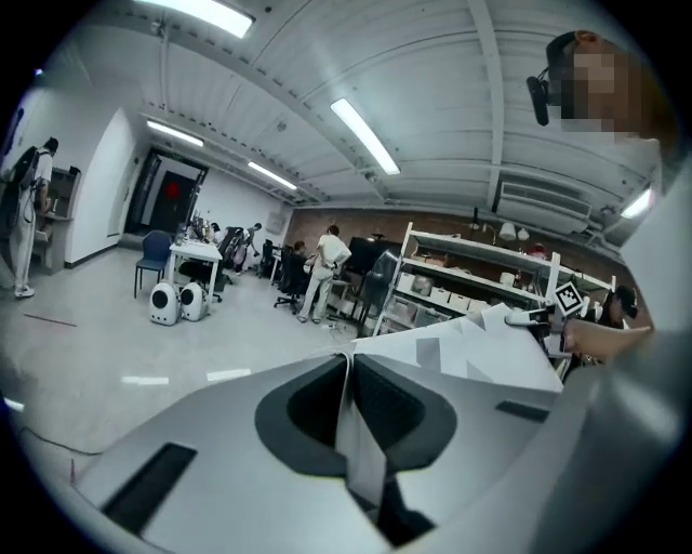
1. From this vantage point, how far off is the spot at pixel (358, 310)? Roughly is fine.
about 315 centimetres
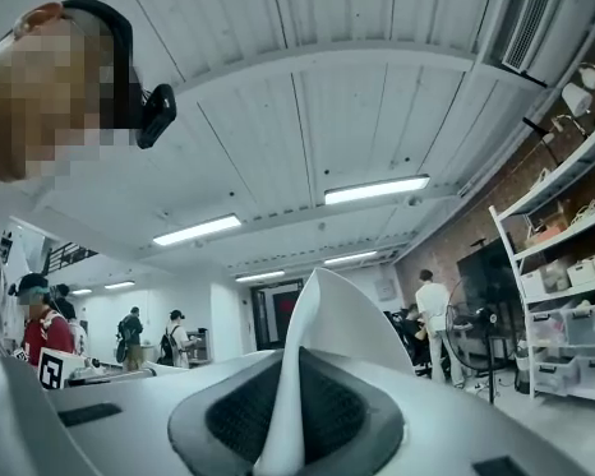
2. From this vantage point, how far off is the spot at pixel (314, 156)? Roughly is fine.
about 199 centimetres
